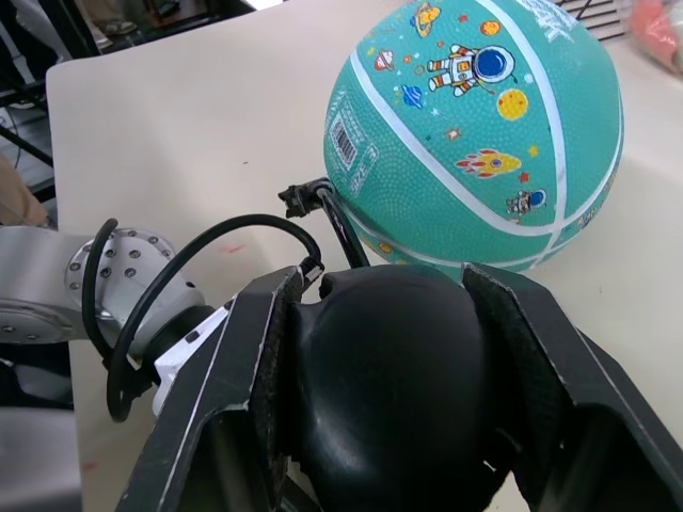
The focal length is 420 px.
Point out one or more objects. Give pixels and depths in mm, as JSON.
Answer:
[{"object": "black handle", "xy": [394, 385], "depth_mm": 64}]

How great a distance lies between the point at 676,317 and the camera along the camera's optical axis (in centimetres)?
23.9

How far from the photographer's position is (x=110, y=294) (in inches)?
8.23

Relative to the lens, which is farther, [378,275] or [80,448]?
[80,448]

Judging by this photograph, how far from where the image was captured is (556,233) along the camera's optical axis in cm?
19.7

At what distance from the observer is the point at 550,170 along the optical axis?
175 millimetres

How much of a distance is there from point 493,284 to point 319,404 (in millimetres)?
40

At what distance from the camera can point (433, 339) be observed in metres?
0.068

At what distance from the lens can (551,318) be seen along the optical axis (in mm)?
67

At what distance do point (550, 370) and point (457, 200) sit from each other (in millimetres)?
130

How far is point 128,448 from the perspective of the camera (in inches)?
9.30

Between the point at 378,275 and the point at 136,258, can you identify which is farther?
the point at 136,258

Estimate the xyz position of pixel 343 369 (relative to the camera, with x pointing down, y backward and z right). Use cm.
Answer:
(1.9, -6.6, 0.1)

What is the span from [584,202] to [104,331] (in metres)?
0.244

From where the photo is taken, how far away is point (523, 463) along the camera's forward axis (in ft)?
0.218

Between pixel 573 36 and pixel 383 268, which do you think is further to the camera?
pixel 573 36

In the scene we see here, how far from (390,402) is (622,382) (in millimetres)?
34

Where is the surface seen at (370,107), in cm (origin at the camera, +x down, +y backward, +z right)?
(-6.6, -18.8, 1.4)
